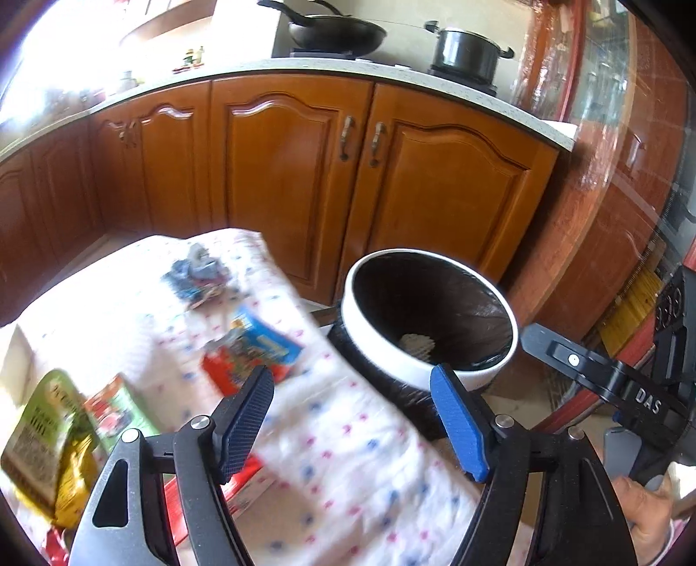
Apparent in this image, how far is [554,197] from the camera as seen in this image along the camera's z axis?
0.623m

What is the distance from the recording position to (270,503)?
5.66 inches

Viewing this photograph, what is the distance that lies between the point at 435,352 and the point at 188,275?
0.352 meters

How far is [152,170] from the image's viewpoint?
76.2 cm

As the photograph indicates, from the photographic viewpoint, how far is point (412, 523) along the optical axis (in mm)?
142

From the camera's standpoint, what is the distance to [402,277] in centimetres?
36.3

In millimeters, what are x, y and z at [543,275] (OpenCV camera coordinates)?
(567, -60, 663)

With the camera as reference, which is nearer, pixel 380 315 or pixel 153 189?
pixel 380 315

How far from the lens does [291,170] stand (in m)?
0.674

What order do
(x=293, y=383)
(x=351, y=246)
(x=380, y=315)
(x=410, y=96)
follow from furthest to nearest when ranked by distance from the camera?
(x=351, y=246) > (x=410, y=96) > (x=380, y=315) > (x=293, y=383)

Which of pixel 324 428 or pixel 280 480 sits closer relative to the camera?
pixel 280 480

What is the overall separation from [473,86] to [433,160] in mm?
306

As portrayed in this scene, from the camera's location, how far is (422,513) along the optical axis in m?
0.149

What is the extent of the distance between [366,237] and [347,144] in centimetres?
26.8

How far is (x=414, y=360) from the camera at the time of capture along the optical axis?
213mm

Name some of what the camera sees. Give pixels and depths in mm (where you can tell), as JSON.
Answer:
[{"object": "green packet", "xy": [115, 413]}, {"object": "dotted cloth", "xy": [348, 456], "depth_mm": 179}, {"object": "yellow-green bag", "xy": [47, 443]}, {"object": "crumpled blue wad", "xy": [198, 278], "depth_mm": 256}]

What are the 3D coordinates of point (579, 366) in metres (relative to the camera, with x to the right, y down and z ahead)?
(0.110, 0.034, 0.095)

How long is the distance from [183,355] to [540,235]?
36.35 inches
